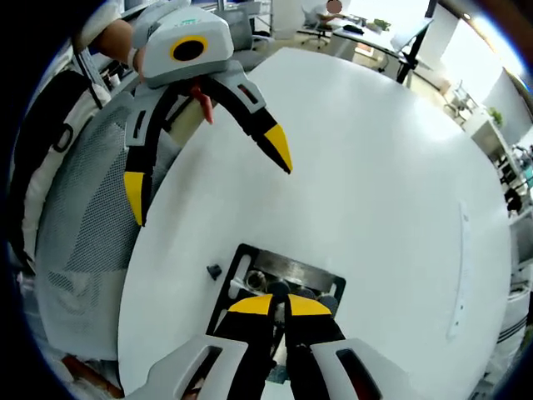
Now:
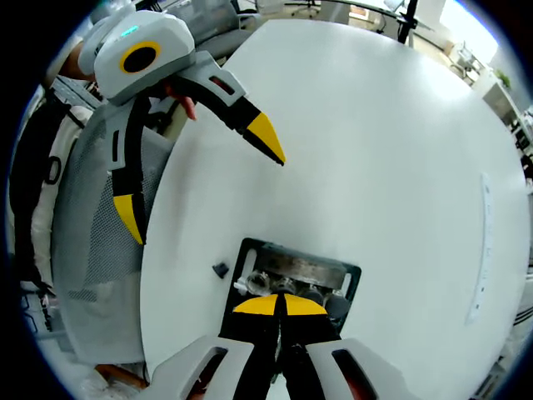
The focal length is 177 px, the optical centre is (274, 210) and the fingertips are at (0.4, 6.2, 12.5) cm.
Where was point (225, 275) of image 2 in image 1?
[218, 277]
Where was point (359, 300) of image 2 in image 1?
[343, 310]
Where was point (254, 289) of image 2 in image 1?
[250, 288]
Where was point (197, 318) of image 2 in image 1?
[182, 318]
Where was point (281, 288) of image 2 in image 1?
[275, 288]
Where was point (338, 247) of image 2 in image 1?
[327, 257]
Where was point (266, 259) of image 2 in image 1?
[262, 260]
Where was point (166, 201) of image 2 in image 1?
[165, 200]
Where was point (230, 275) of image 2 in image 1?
[223, 277]
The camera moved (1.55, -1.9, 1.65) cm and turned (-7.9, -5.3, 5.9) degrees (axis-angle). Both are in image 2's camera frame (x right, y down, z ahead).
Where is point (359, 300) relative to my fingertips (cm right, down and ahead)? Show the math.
Same point in image 1: (343, 310)
Lens distortion: large, but it has little effect on this depth
Corrected for the turn = (343, 310) rotated by (7.9, 5.3, -5.9) degrees = (366, 275)
Shift in y = 275 - 300 = -25 px
Pixels from centre = 275 - 210 = 65 px
Depth = (focal length · move down - pixels from centre · move ahead) / shift = (177 · (-1.9) - 65 · 1.65) / (-25) = (-336.3 - 107.25) / (-25) = -443.55 / (-25) = 17.7 cm
Right of the camera ≈ 10.3 cm
Down from the camera ≈ 10.8 cm
Offset = (right, down, depth) - fingertips = (10.3, 10.8, 17.7) - (0.4, 6.2, 12.5) = (9.9, 4.6, 5.2) cm
If I closed now, would that point be between the fingertips? no
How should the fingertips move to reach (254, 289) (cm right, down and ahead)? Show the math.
Same point in image 1: (250, 288)
Lens distortion: small
Corrected for the turn = (250, 288) rotated by (7.9, 5.3, -5.9) degrees = (274, 261)
Shift in y = 261 - 289 = -28 px
Pixels from centre = 261 - 210 = 51 px
Depth = (focal length · move down - pixels from centre · move ahead) / shift = (177 · (-1.9) - 51 · 1.65) / (-28) = (-336.3 - 84.15) / (-28) = -420.45 / (-28) = 15.0 cm
Right of the camera ≈ -1.8 cm
Down from the camera ≈ 7.2 cm
Offset = (right, down, depth) - fingertips = (-1.8, 7.2, 15.0) - (0.4, 6.2, 12.5) = (-2.2, 1.0, 2.5) cm
If I closed now, would that point be between the fingertips? no
